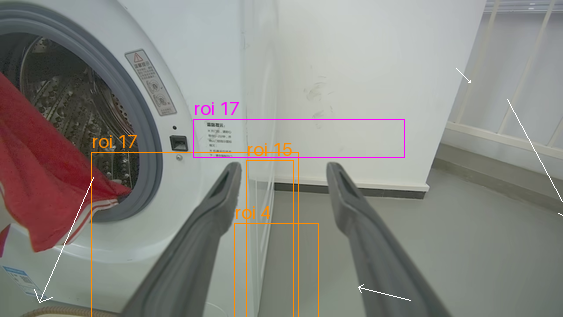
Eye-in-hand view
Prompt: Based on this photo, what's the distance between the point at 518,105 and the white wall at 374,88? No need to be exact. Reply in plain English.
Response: In the real scene, the point at 518,105 and the white wall at 374,88 are separated by 38 in, point to point.

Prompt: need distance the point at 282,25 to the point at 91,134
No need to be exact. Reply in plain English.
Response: Measured point to point, the point at 282,25 and the point at 91,134 are 27 in apart.

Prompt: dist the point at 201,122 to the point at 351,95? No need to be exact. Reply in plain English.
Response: The distance separating the point at 201,122 and the point at 351,95 is roughly 27 in.

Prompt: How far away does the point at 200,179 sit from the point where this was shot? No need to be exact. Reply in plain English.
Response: The point at 200,179 sits 12 in from the camera.

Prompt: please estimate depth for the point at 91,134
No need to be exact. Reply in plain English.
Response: The range from the camera to the point at 91,134 is 24 in.

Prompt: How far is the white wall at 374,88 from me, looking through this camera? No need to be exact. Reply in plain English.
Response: The range from the camera to the white wall at 374,88 is 31 in.

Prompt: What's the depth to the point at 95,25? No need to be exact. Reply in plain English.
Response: Measured from the camera, the point at 95,25 is 10 in away.

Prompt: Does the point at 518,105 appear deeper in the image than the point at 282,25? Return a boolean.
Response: true

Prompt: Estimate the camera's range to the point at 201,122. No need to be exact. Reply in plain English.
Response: The distance from the camera to the point at 201,122 comes out to 10 in.

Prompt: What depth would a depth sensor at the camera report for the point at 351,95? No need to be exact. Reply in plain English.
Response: The distance from the camera to the point at 351,95 is 32 in.

